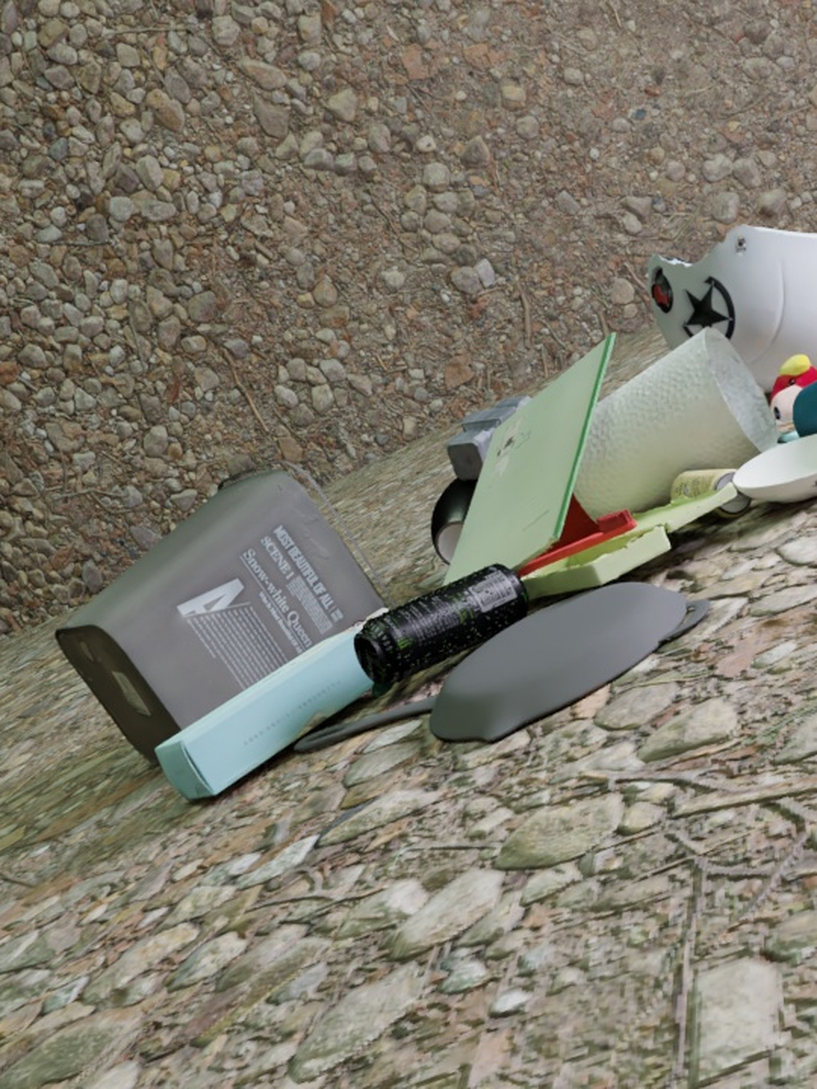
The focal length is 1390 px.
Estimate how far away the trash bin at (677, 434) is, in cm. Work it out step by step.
Opposite edges: (574, 495), (756, 384)
True size ≈ 18.6 cm
Apparent size = √((756 − 574)² + (495 − 384)²) = 213 px
Depth = focal length × true size / apparent size = 1390 × 18.6 / 213 = 121.4 cm
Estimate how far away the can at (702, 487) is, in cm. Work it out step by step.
Opposite edges: (670, 499), (750, 499)
True size ≈ 6.4 cm
Apparent size = 750 − 670 = 80 px
Depth = focal length × true size / apparent size = 1390 × 6.4 / 80 = 111.2 cm
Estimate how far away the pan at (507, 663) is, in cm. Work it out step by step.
Opposite edges: (294, 746), (707, 603)
True size ≈ 30.4 cm
Apparent size = √((707 − 294)² + (746 − 603)²) = 437 px
Depth = focal length × true size / apparent size = 1390 × 30.4 / 437 = 96.7 cm
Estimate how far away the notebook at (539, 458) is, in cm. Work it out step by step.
Opposite edges: (613, 336), (445, 581)
True size ≈ 25.7 cm
Apparent size = √((613 − 445)² + (581 − 336)²) = 297 px
Depth = focal length × true size / apparent size = 1390 × 25.7 / 297 = 120.3 cm
